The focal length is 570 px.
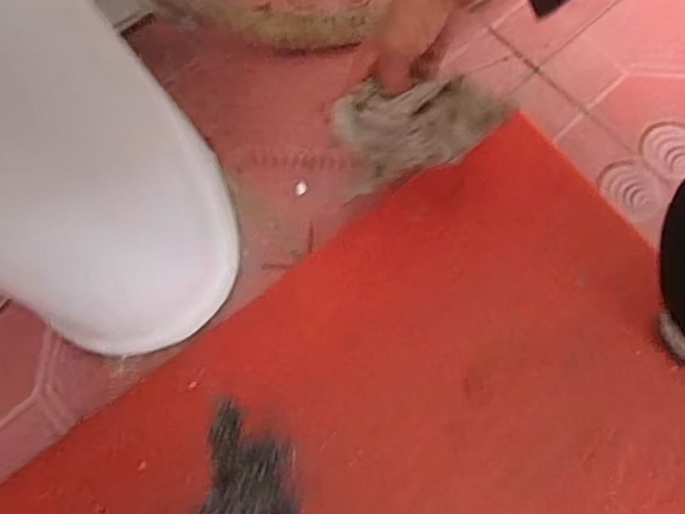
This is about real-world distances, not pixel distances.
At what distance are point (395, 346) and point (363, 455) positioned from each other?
0.092m

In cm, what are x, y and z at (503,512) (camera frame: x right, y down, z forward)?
(13.0, 20.5, 45.1)

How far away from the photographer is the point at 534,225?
20.58 inches

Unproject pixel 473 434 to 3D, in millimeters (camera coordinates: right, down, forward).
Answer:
(109, 147, 469)

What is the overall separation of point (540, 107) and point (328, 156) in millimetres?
216

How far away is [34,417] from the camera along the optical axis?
489 mm

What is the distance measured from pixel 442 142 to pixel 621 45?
0.941 feet

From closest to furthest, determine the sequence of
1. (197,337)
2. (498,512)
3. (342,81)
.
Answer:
(498,512)
(197,337)
(342,81)

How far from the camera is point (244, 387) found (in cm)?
48.2

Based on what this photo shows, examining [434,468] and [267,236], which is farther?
[267,236]

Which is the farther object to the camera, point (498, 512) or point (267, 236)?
point (267, 236)

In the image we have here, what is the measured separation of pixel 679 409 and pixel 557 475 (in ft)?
0.392

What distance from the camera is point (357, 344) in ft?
1.612

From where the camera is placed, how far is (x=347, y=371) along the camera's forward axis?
0.484m

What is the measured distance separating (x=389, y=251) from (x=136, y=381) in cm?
23.9

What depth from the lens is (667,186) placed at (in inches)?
20.60

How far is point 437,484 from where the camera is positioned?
46.1 centimetres

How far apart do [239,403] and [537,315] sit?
0.263 m

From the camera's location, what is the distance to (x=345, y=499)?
1.507ft

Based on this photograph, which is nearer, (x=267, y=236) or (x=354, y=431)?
(x=354, y=431)

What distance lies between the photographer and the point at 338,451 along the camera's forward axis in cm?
46.8

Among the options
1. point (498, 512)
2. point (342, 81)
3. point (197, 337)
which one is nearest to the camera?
point (498, 512)

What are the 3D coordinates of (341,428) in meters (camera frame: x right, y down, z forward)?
(0.000, 0.140, 0.472)
